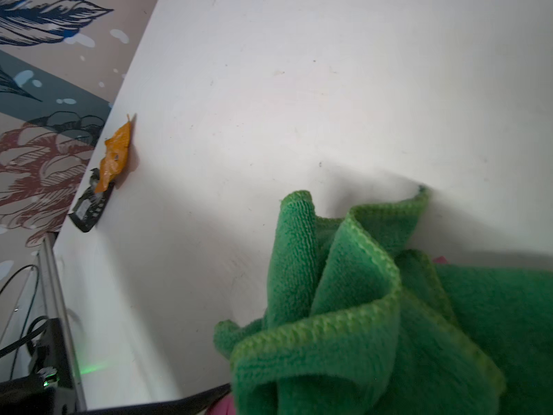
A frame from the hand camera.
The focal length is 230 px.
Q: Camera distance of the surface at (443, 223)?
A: 0.088 metres.
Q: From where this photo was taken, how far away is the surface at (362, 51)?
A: 0.119 metres.
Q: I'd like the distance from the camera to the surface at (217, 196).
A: 0.181 metres.
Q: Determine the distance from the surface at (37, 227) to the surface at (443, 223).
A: 0.726 metres.
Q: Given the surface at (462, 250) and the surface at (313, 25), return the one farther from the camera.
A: The surface at (313, 25).
